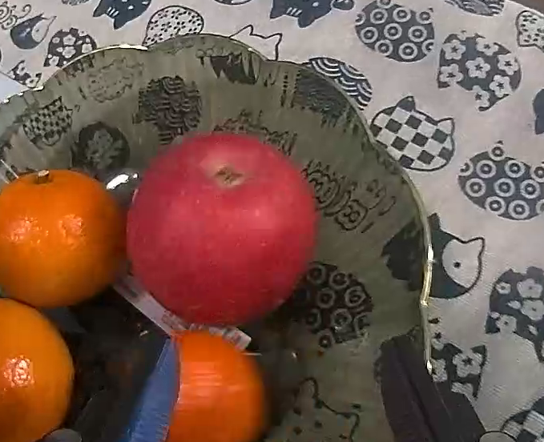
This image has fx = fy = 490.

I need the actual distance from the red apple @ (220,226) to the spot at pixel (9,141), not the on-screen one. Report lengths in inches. 6.2 inches
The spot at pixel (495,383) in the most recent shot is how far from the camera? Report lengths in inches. 6.3 inches
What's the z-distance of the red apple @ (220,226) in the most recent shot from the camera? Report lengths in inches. 6.6 inches
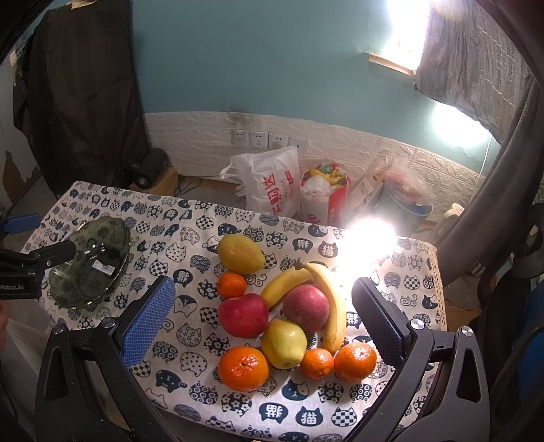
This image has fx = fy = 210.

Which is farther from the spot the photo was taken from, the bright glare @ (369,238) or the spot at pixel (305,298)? The bright glare @ (369,238)
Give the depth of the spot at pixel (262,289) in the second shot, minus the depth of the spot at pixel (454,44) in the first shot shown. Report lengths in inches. 5.3 inches
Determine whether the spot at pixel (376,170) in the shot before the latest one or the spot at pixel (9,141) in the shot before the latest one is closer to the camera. The spot at pixel (376,170) in the shot before the latest one
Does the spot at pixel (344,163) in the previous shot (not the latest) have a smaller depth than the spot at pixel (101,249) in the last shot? Yes
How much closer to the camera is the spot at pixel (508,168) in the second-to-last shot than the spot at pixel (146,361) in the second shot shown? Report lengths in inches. 1.2 inches
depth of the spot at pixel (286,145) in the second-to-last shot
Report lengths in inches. 9.3 inches
